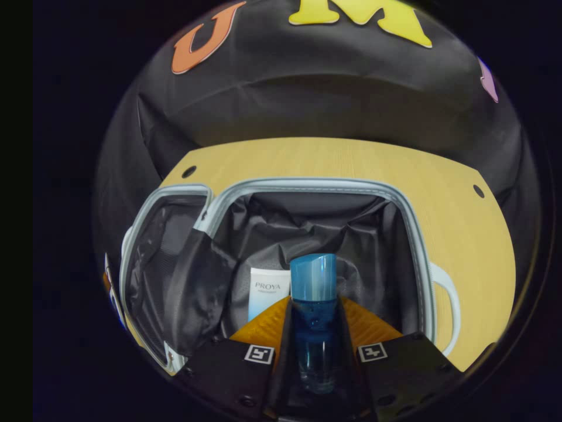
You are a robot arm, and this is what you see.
Operator: For this image, is the camera closer to the blue bottle at 314,293 or not, when compared with the wooden table at 349,162? Yes or no?
Robot: Yes.
Operator: Find the depth of pixel 314,89.
Robot: 36.8 centimeters.
Operator: Pixel 310,319 — depth?
Robot: 10.1 centimeters.
Operator: Is it the case that pixel 295,196 is closer to the camera than pixel 260,104? Yes or no?
Robot: Yes.
